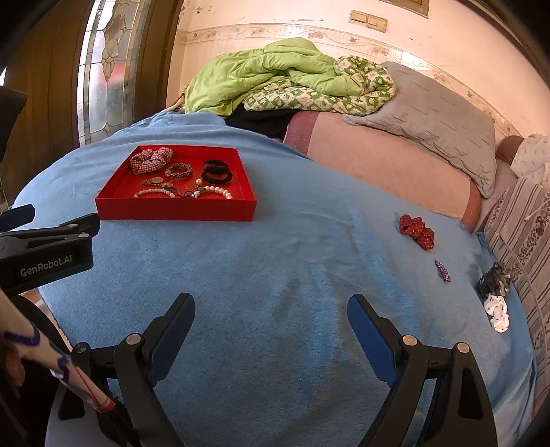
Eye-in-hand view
How far away from the viewer does the spot at pixel (203, 155) sit? Use millimeters. Digits only.
438
Estimate the distance from the camera to the spot at pixel (260, 312). Use millimeters. Digits only.
189
How far is the spot at pixel (334, 194) from me, looking through this camera? Use millimeters. Digits only.
446
